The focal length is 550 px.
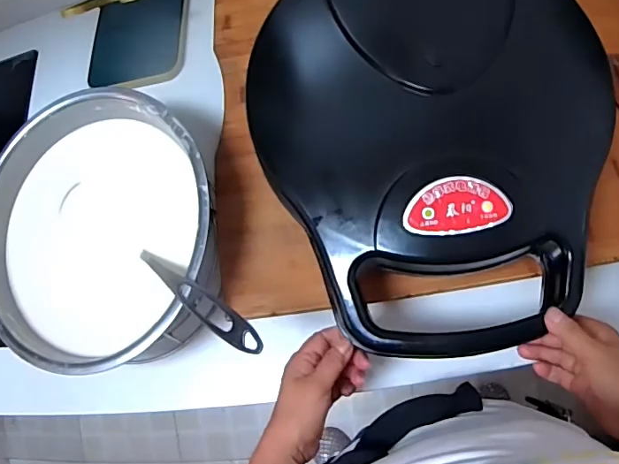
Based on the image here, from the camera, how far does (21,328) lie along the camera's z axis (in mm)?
501

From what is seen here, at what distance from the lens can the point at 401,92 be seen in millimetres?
444

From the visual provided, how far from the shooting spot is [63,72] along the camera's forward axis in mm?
704

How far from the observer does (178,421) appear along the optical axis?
4.377 feet

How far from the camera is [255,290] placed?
549 millimetres

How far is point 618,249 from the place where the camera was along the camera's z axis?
1.636ft

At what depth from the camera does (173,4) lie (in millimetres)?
684

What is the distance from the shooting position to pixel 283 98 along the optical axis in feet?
1.539

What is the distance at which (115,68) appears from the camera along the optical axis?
0.680 metres
